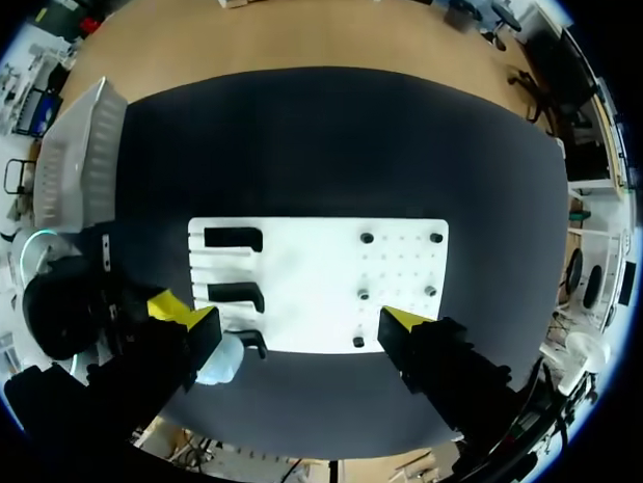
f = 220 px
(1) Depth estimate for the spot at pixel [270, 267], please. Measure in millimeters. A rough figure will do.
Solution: 225 millimeters
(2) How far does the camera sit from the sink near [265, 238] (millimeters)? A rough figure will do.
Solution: I can't tell, because I don't see any sink.
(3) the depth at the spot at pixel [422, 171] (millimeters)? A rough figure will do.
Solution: 219 millimeters
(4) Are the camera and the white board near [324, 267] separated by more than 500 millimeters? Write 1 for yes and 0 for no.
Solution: 0
